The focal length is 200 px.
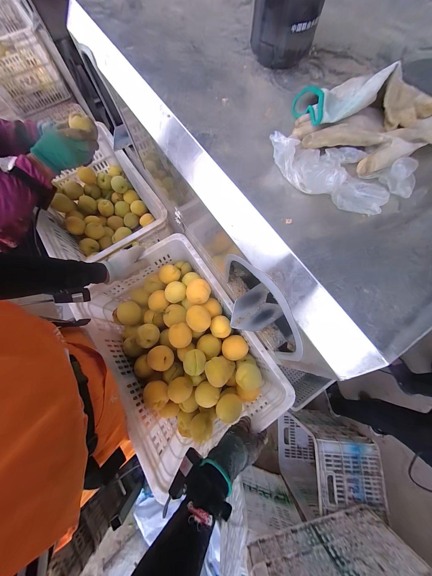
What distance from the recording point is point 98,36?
1.178 feet

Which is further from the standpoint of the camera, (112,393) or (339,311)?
(112,393)

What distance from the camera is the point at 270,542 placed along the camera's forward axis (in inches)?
27.90

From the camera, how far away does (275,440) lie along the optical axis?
133.7 cm

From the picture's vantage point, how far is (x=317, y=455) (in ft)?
2.762

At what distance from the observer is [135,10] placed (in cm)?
38.1

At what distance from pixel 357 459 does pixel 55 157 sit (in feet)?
4.848

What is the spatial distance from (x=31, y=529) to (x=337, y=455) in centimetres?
108.8

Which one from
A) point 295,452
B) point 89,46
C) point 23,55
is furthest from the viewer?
point 295,452

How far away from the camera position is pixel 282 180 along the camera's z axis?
0.261 meters

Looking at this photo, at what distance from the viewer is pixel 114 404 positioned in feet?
1.275

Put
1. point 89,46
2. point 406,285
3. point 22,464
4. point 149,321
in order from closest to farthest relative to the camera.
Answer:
point 22,464, point 406,285, point 89,46, point 149,321

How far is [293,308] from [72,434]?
297 millimetres

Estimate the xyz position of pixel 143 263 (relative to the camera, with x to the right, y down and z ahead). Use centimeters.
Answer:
(-20.6, -7.0, 55.4)

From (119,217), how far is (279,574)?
1.380 meters

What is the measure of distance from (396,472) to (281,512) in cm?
125.1

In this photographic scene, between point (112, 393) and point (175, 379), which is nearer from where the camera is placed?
point (112, 393)

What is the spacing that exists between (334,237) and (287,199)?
0.248 feet

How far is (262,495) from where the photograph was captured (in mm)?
1046

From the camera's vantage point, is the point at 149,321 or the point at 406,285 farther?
the point at 149,321

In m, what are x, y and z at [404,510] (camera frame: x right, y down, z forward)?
(1.335, 1.579, 1.385)

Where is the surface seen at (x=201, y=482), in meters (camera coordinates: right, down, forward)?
(-0.026, 0.339, 0.341)

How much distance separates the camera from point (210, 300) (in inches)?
24.04
